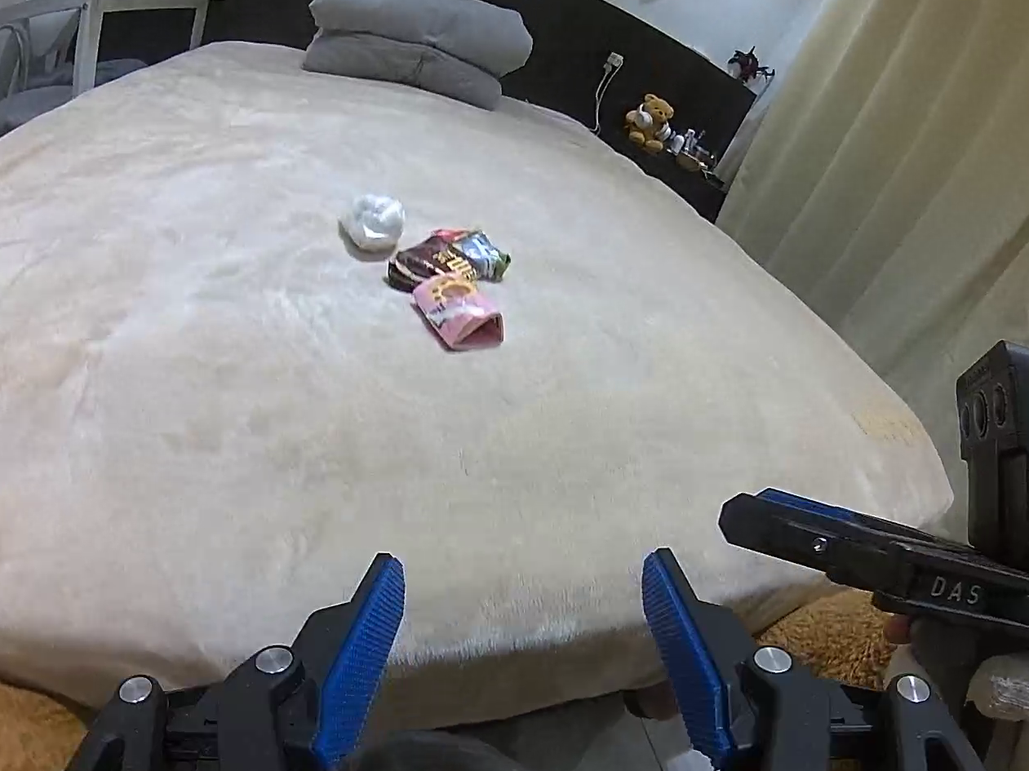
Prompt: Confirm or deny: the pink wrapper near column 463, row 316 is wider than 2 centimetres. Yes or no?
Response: Yes

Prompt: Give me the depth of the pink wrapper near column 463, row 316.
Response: Close to 29.9 centimetres.

